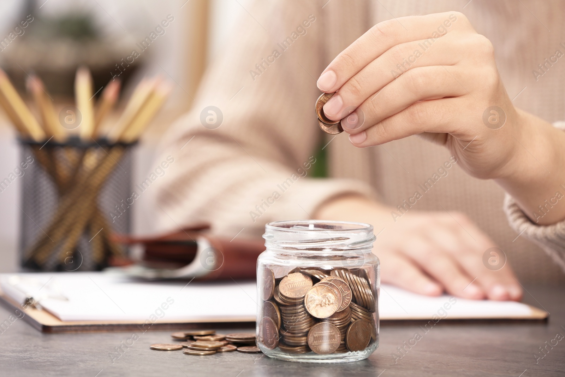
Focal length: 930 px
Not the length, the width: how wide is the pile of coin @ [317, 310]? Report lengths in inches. 2.5 in.
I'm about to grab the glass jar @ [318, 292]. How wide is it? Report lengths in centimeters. 7.8 cm.
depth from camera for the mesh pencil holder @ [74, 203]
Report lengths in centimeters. 82.0 cm.
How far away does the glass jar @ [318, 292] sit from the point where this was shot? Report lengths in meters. 0.506 m.
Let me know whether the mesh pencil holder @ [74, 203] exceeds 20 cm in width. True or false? False.
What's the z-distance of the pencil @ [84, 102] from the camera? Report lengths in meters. 0.852 m.
